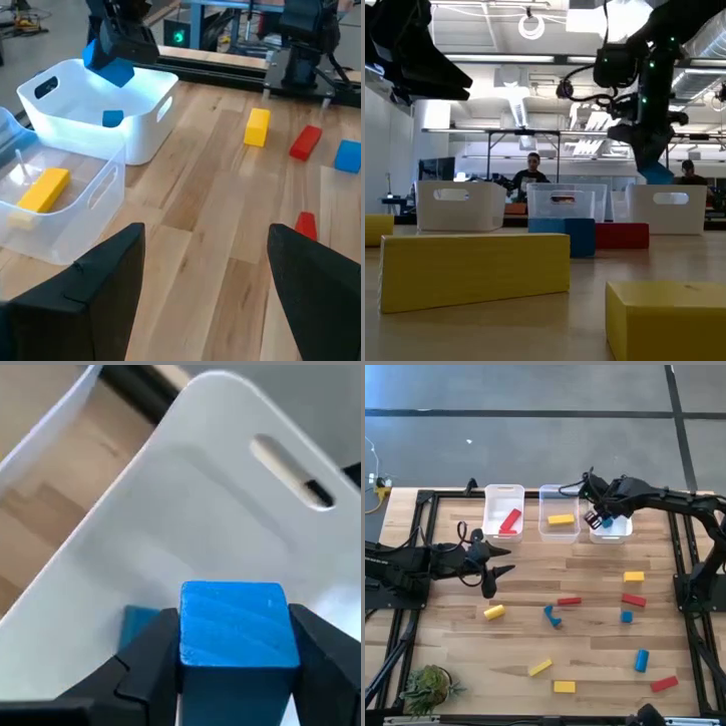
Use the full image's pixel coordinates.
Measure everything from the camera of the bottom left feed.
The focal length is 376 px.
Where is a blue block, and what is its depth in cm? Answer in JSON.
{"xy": [239, 622], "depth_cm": 9.2}
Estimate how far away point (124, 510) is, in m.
0.220
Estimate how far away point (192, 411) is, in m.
0.178
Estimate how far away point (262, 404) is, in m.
0.172
